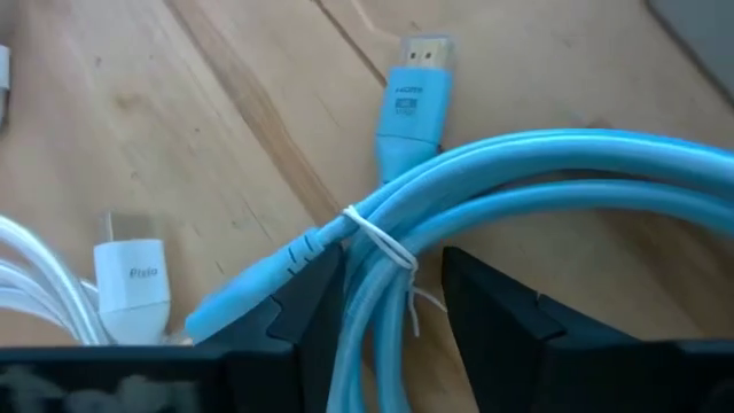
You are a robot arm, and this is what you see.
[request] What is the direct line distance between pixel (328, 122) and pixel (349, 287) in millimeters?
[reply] Around 45mm.
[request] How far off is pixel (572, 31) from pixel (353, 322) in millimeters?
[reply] Around 92mm.
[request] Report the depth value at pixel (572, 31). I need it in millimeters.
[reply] Around 94mm.
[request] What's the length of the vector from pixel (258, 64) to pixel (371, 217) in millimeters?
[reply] Around 58mm.
